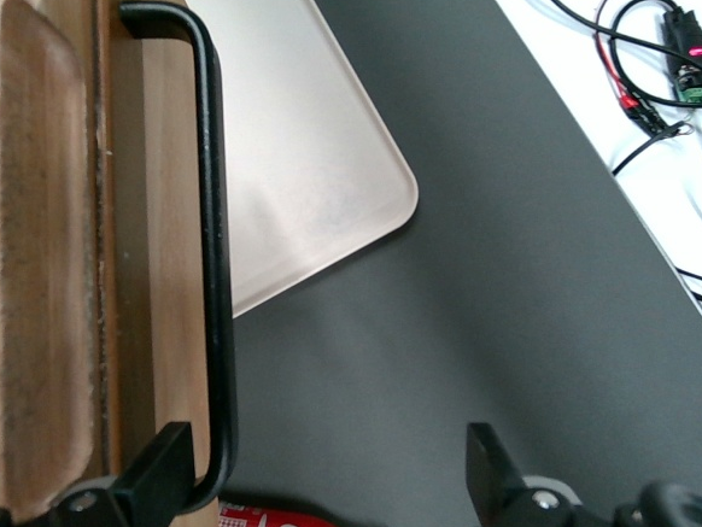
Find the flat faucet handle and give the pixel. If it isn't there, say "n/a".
n/a
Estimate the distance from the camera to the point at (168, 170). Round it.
19 cm
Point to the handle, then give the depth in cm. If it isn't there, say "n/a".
(214, 261), 15 cm
